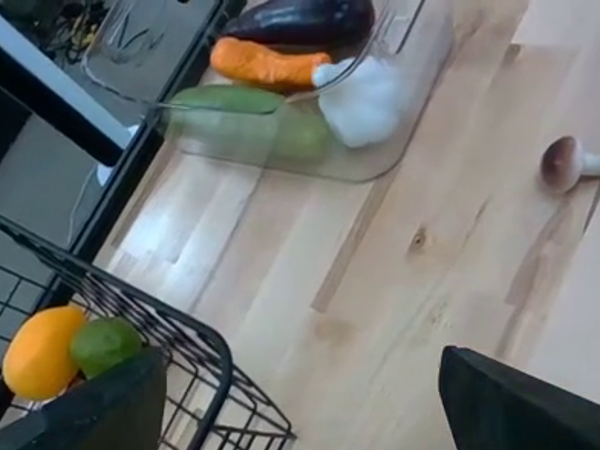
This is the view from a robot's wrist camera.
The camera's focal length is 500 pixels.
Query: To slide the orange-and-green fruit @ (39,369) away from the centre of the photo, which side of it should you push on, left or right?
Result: right
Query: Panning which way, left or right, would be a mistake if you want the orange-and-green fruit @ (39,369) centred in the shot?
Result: right
